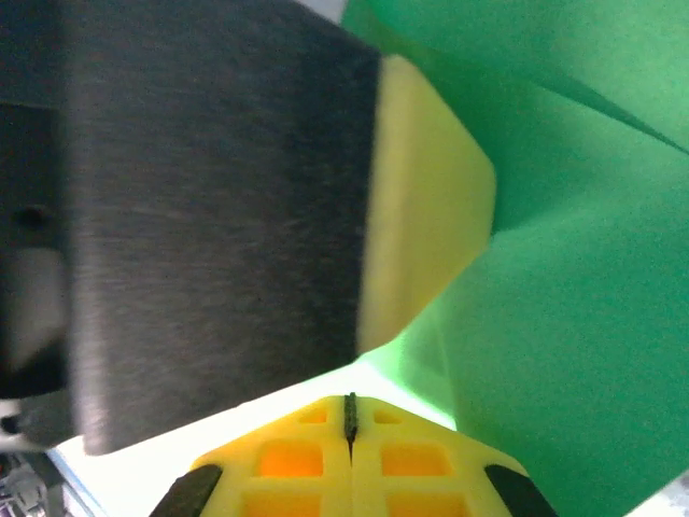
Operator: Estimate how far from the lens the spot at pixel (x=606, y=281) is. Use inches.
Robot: Approximately 2.9 inches.
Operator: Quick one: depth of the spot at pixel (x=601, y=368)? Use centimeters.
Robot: Approximately 7.8 centimeters.
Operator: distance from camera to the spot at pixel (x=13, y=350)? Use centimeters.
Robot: Approximately 5.2 centimeters.
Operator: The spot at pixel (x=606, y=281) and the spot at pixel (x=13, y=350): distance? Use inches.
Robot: Approximately 3.6 inches.
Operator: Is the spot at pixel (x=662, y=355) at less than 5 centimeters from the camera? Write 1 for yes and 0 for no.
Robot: 0
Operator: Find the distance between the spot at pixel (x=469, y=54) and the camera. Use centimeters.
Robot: Approximately 7.8 centimeters.
